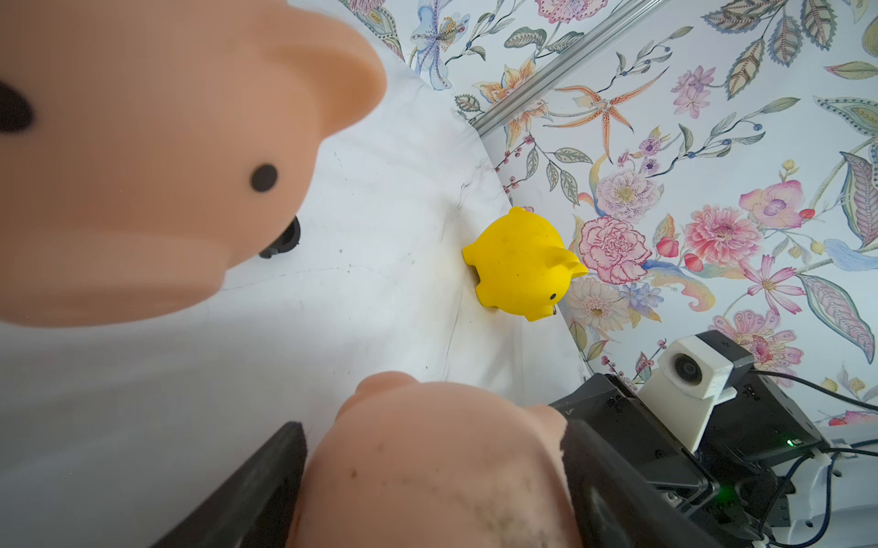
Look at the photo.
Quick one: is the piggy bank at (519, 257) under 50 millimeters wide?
Nope.
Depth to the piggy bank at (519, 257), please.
317 millimeters.
